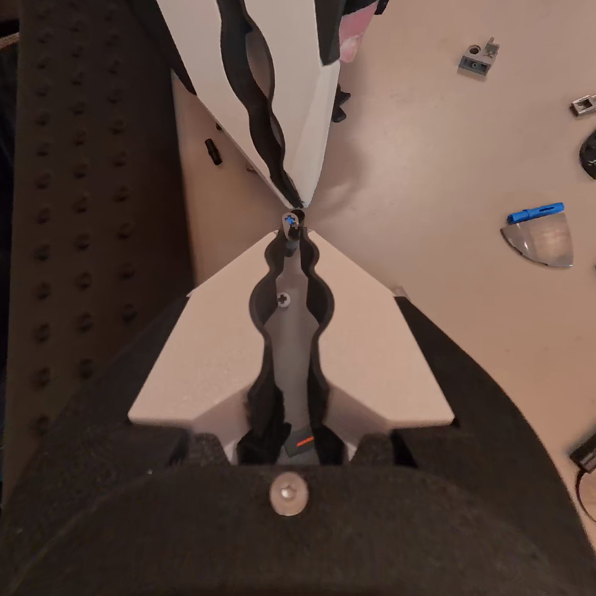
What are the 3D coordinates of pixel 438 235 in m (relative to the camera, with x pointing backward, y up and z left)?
(-0.167, 0.033, -0.071)

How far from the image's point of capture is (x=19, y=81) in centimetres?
19.4

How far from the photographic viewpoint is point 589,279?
6.08 inches

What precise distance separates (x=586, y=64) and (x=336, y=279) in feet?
0.656

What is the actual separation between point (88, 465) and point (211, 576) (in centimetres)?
2.9

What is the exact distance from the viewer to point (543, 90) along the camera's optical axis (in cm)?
17.0

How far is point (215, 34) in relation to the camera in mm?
110

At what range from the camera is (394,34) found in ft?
0.614

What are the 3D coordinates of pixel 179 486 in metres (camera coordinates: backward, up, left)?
(-0.053, -0.028, 0.018)

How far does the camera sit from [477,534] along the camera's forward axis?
50 mm

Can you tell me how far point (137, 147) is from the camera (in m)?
0.175

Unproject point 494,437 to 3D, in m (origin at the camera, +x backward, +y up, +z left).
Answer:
(-0.065, -0.025, -0.036)

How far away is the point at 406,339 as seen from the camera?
0.273ft

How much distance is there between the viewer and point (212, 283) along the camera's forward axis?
0.099 meters

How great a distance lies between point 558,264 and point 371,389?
139 millimetres

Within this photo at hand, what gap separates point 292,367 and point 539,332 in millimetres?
115

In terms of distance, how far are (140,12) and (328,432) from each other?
19.0 centimetres
